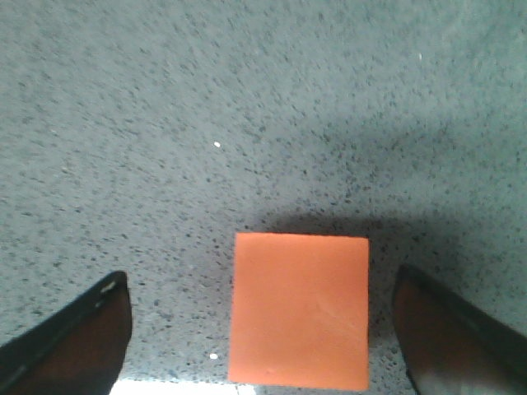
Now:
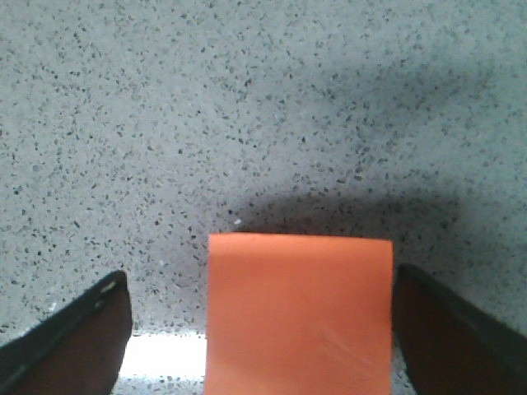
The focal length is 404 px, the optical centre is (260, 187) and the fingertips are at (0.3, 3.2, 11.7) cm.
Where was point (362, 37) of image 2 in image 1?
[350, 96]
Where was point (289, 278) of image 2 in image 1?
[294, 265]
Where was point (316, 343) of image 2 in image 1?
[313, 312]
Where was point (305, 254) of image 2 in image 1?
[305, 247]
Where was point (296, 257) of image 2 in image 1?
[299, 250]
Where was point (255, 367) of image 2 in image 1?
[268, 330]
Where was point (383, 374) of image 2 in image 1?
[362, 334]
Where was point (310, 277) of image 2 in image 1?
[309, 264]
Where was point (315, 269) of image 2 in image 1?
[313, 258]
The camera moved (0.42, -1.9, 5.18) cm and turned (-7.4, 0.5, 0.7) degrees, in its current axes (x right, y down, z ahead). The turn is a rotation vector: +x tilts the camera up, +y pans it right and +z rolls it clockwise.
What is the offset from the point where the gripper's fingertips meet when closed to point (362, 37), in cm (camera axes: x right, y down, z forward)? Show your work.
Match in image 1: (350, 96)
Lens distortion: small
Corrected for the turn = (350, 96) rotated by (7.4, -0.5, -0.7) degrees = (348, 38)
Disparity in x = 348 - 362 = -14 px
Pixels from centre = 348 - 260 = 88 px
Depth = (focal length * move right - pixels from centre * move ahead) / disparity = (404 * 0.42 - 88 * 5.18) / (-14) = (169.68 - 455.84) / (-14) = -286.16 / (-14) = 20.4 cm
Right of the camera = (x - centre x) * depth / focal length = (362 - 260) * 20.4 / 404 = 5.2 cm
Down from the camera = (y - centre y) * depth / focal length = (37 - 187) * 20.4 / 404 = -7.6 cm
From the fingertips = (right, down, depth) - fingertips = (5.2, -7.6, 20.4) - (0.3, 3.2, 11.7) = (4.9, -10.8, 8.7) cm
Between the fingers? no
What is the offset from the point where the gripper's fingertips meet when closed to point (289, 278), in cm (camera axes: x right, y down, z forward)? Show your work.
Match in image 1: (294, 265)
Lens distortion: small
Corrected for the turn = (294, 265) rotated by (7.4, -0.5, -0.7) degrees = (291, 211)
Disparity in y = 211 - 278 = -67 px
Pixels from centre = 211 - 187 = 24 px
Depth = (focal length * move down - pixels from centre * move ahead) / disparity = (404 * (-1.9) - 24 * 5.18) / (-67) = (-767.6 - 124.32) / (-67) = -891.92 / (-67) = 13.3 cm
Right of the camera = (x - centre x) * depth / focal length = (289 - 260) * 13.3 / 404 = 1.0 cm
Down from the camera = (y - centre y) * depth / focal length = (278 - 187) * 13.3 / 404 = 3.0 cm
From the fingertips = (right, down, depth) - fingertips = (1.0, 3.0, 13.3) - (0.3, 3.2, 11.7) = (0.7, -0.2, 1.6) cm
Between the fingers? no
